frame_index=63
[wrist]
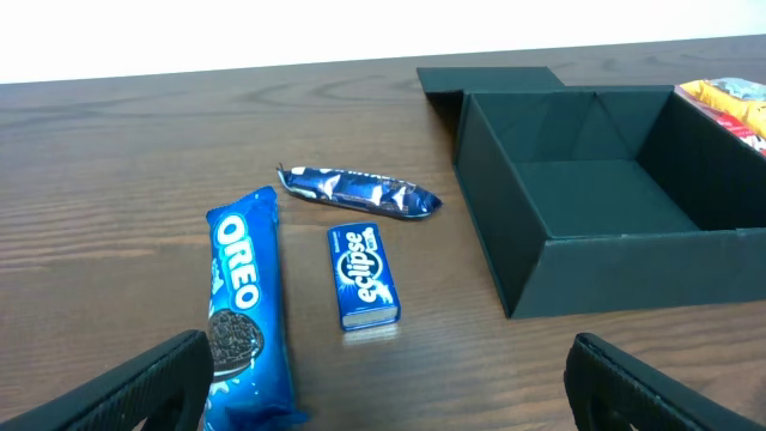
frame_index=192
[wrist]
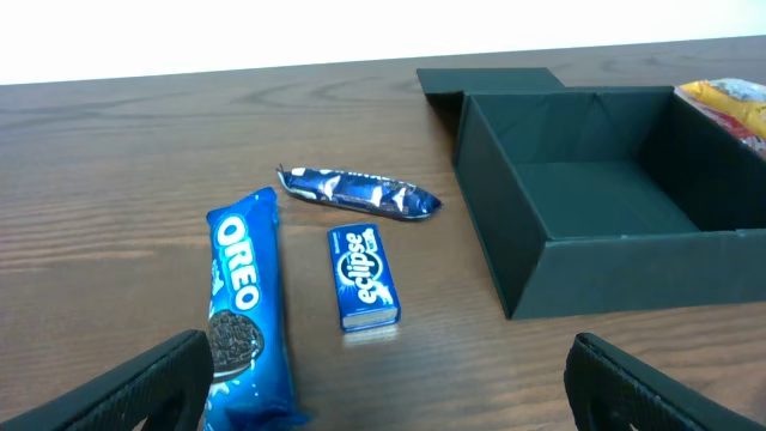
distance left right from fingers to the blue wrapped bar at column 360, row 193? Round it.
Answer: left 2 cm
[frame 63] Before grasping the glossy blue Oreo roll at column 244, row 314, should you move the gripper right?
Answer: no
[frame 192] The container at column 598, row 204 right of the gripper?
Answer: yes
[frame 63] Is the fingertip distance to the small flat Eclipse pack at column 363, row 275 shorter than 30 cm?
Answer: yes
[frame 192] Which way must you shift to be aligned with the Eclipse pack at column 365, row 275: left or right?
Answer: left
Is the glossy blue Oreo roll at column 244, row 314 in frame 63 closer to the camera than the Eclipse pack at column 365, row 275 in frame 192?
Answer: yes
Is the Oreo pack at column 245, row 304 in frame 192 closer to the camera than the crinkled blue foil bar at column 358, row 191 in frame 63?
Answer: yes
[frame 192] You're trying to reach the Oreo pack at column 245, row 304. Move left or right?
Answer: left
